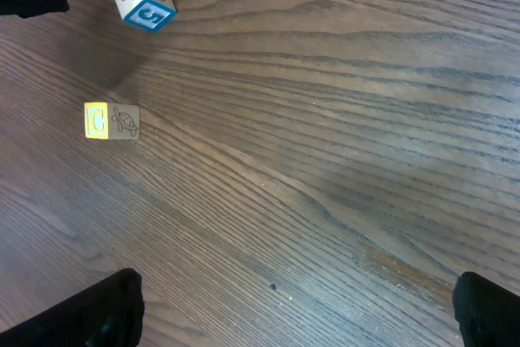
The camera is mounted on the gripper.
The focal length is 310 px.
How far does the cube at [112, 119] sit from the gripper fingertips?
The Euclidean distance from the gripper fingertips to the cube at [112, 119] is 23.9 centimeters.
